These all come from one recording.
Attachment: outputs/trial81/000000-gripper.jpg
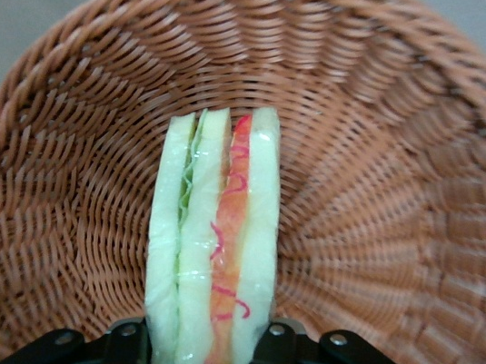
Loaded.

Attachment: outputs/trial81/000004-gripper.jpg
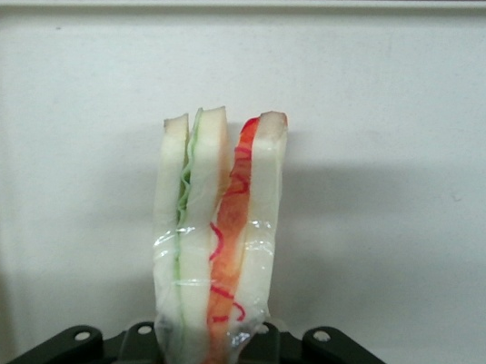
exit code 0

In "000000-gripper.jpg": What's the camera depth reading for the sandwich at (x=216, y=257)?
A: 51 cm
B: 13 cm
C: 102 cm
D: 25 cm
B
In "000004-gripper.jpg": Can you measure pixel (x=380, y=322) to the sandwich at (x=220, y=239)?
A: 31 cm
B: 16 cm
B
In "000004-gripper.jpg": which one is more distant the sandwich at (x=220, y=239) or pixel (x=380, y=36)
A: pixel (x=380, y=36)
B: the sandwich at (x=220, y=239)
A
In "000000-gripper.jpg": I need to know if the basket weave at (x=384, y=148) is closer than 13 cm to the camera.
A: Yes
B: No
B
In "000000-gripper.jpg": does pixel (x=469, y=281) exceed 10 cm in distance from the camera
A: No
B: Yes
B
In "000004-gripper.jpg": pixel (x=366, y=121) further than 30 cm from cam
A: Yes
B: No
B
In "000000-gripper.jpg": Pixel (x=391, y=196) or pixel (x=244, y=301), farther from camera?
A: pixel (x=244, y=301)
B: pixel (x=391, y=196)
B
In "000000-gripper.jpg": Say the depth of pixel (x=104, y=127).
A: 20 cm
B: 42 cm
A
